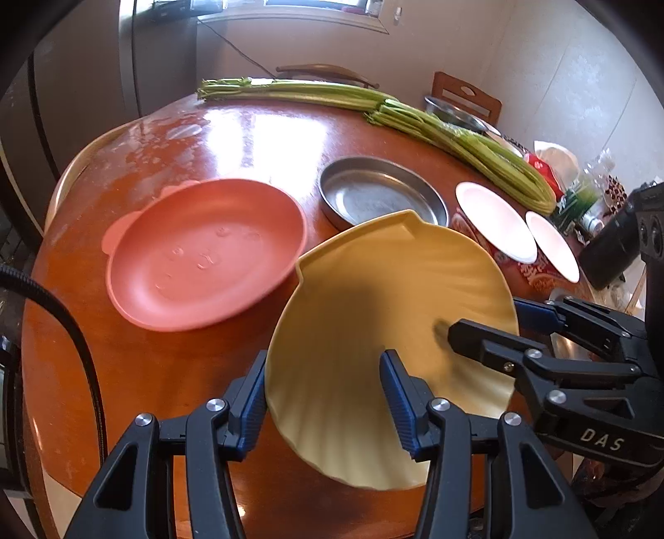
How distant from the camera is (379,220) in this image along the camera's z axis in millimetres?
129

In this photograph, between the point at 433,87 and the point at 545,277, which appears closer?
the point at 545,277

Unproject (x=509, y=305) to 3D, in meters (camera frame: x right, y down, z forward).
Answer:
(0.113, 0.010, 0.130)

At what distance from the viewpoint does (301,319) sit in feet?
0.373

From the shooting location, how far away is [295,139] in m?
0.310

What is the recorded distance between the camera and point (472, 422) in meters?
0.070

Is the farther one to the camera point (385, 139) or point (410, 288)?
point (385, 139)

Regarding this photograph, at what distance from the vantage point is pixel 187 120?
1.037ft

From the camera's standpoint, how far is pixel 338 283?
0.128 m

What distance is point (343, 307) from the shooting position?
12.9 centimetres

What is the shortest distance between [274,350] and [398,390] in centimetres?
5.3

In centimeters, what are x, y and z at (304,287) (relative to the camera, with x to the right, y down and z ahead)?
(-1.1, -0.1, 11.5)

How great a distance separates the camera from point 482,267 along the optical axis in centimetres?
13.9

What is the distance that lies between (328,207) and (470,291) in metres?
0.133

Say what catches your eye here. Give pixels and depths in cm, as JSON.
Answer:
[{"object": "pink plate", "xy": [208, 253], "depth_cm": 18.1}, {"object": "round brown table", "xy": [174, 373], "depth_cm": 13.6}, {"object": "metal pan", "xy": [382, 195], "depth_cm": 26.5}]

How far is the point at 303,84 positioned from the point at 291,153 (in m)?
0.248

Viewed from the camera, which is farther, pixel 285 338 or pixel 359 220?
pixel 359 220

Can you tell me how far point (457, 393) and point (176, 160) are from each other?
369mm
